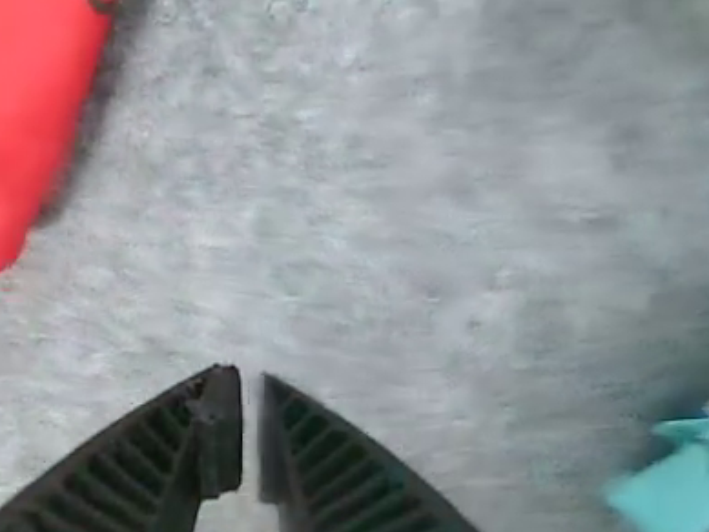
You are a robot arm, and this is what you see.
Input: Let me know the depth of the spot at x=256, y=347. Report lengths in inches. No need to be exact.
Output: 9 in
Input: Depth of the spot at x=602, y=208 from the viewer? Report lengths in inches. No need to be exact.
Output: 9 in
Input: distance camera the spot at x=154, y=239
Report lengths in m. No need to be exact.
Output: 0.22 m
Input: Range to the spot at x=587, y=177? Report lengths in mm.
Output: 219 mm
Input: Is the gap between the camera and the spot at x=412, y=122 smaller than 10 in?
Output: yes
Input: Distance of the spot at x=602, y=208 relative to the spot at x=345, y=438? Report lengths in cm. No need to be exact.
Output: 13 cm
